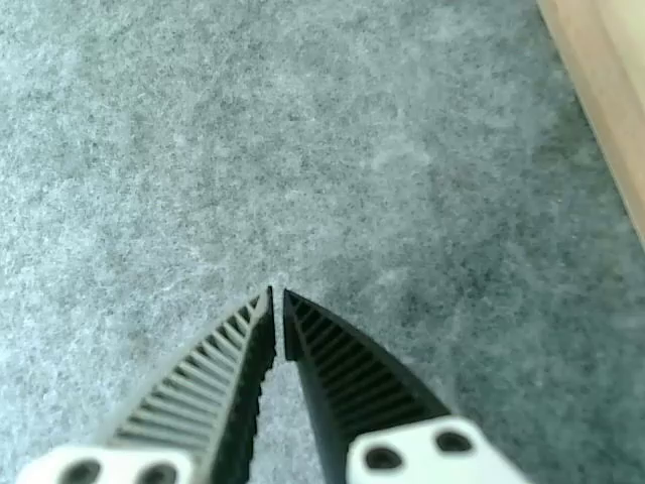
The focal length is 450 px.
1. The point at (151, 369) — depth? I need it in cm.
15.6cm
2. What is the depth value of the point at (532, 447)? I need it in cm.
12.4cm
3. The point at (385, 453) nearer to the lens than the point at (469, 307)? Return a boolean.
True
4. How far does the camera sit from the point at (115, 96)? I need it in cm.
17.8cm
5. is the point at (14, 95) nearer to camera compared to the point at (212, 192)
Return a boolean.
False
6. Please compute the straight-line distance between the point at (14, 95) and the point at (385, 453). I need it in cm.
20.6cm
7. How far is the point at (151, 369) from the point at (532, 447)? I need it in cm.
12.0cm
